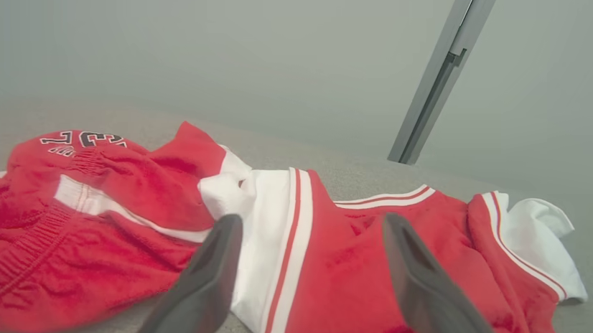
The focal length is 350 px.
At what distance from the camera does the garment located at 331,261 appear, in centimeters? 20.0 cm
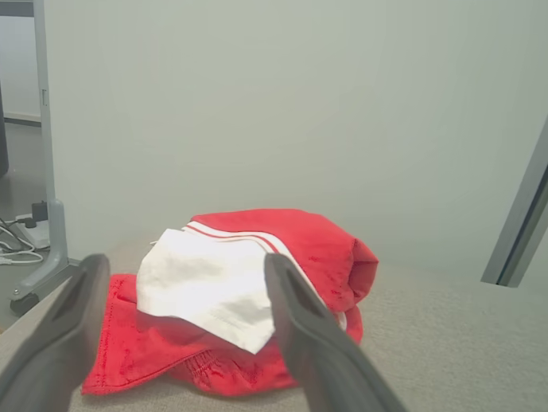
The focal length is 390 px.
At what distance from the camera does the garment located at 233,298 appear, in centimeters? 26.1 cm
